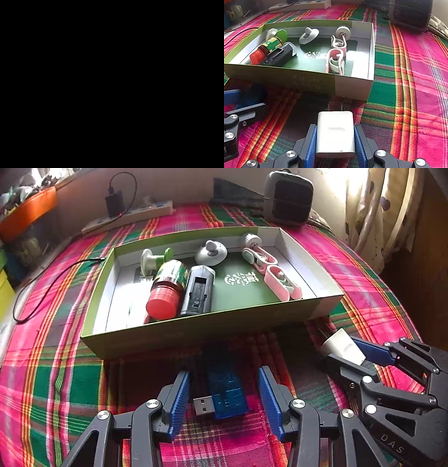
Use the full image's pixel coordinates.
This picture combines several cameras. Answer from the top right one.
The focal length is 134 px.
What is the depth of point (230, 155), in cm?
6.6
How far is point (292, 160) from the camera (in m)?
0.073
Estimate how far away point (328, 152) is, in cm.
9.7
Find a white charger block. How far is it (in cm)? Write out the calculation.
Location: (335, 133)
Opposite edges: (317, 134), (354, 134)
Size in pixels = 354 - 317 = 37 px
Real size ~ 3.1 cm
Depth = focal length * real size / size in pixels = 134 * 3.1 / 37 = 11.2 cm
